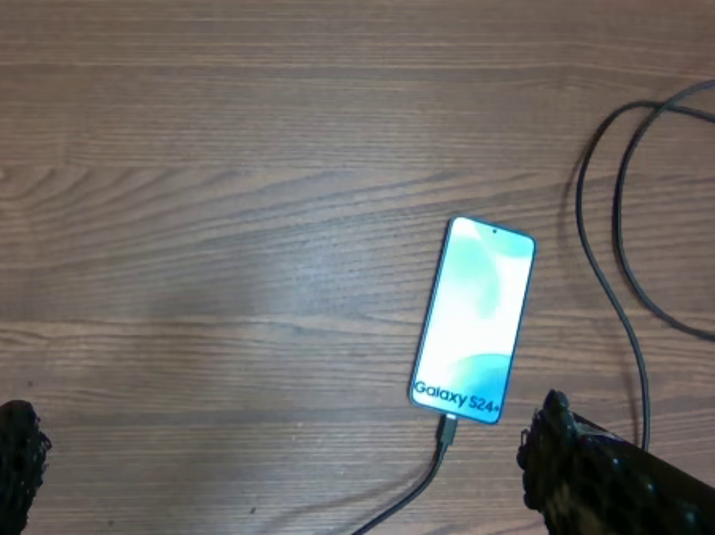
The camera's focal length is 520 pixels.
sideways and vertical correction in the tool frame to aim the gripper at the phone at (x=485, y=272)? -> right: 157 millimetres, down: 130 millimetres
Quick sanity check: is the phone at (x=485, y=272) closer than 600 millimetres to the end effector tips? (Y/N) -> Y
